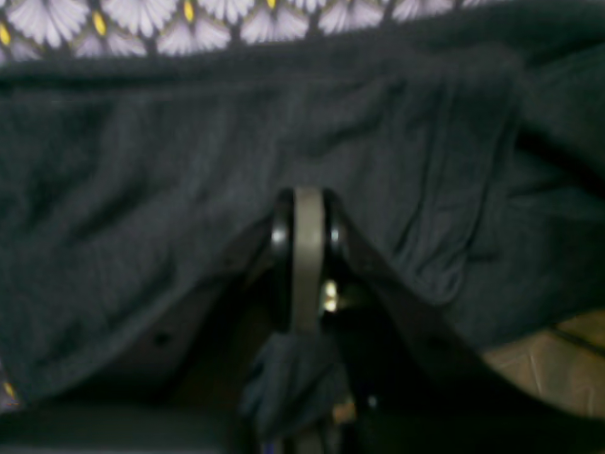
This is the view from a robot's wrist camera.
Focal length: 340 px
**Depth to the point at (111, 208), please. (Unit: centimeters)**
Looks like 13.8 centimetres.

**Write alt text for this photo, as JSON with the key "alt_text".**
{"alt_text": "A robot gripper above a dark, wrinkled piece of fabric, with a patterned surface showing at the top"}

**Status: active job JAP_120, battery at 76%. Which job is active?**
JAP_120

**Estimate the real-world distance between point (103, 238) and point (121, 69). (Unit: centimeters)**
Roughly 7.0 centimetres in a straight line.

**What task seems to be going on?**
The gripper seems to be handling or folding a dark piece of fabric.

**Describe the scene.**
A dark, wrinkled piece of cloth fills most of the view, with a dark gripper in front of it at the bottom. A pale, fan-like pattern with yellow accents shows along the top edge, and a tan area is visible at the lower right.

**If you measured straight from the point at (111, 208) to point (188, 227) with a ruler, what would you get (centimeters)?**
Roughly 3.1 centimetres in a straight line.

